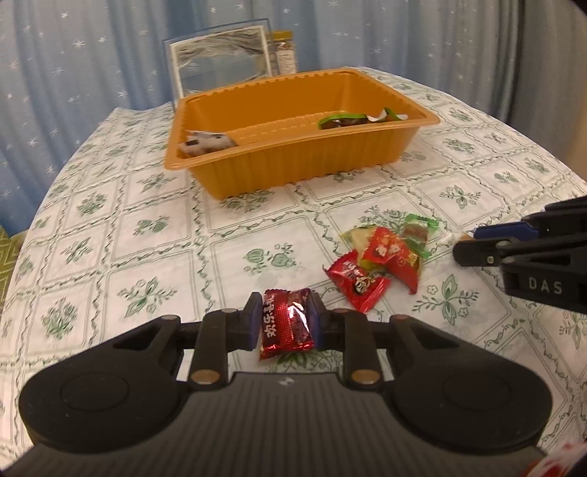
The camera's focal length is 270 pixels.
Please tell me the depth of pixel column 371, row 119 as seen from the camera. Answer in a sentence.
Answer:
Pixel column 371, row 119 has a depth from the camera of 24 centimetres.
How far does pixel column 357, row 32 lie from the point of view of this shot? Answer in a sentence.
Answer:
In camera coordinates, pixel column 357, row 32 has a depth of 65 centimetres.
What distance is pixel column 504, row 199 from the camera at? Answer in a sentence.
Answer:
From where the picture was taken, pixel column 504, row 199 is about 22 centimetres away.
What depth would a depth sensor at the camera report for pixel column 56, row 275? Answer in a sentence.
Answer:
Pixel column 56, row 275 lies at roughly 21 centimetres from the camera.
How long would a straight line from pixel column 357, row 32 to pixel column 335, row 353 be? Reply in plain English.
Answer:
Straight-line distance, pixel column 357, row 32 to pixel column 335, row 353: 86 centimetres.
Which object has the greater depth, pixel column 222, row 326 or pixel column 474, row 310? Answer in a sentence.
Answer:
Depth comparison of pixel column 222, row 326 and pixel column 474, row 310: the farther is pixel column 474, row 310.
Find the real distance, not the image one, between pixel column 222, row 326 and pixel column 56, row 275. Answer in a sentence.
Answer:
In the real scene, pixel column 222, row 326 and pixel column 56, row 275 are separated by 25 centimetres, point to point.
